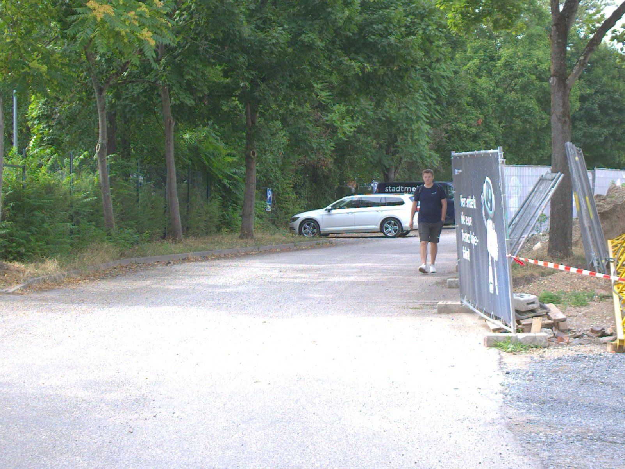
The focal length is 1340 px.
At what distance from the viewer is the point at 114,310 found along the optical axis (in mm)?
17053

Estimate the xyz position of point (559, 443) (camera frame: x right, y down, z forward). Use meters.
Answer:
(1.58, 1.32, 8.57)

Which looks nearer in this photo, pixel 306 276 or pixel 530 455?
pixel 530 455

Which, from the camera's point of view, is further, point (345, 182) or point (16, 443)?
point (345, 182)

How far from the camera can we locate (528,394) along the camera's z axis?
10.4 metres

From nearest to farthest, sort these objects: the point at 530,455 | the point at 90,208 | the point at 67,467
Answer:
the point at 67,467 → the point at 530,455 → the point at 90,208

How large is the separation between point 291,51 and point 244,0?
6068 mm

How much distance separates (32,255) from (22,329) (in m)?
7.90

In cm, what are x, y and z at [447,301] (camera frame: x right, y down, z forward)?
(184, 91, 1834)

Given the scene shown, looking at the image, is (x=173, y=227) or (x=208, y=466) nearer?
(x=208, y=466)

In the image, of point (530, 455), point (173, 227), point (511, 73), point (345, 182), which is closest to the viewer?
point (530, 455)

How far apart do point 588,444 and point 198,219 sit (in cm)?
2815

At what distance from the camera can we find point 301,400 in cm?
1013

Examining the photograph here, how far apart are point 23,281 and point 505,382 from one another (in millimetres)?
10678

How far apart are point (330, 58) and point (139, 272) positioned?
35.6ft

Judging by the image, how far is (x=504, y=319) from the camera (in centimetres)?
1490

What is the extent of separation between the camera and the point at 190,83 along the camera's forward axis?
2966 cm

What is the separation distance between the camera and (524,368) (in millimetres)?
11852

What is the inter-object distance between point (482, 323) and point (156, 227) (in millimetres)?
16610

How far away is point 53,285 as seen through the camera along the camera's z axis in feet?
66.8

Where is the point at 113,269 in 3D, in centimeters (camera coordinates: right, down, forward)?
(-356, 61, 2393)

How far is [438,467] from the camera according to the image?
7.77 meters

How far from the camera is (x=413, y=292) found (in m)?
19.6
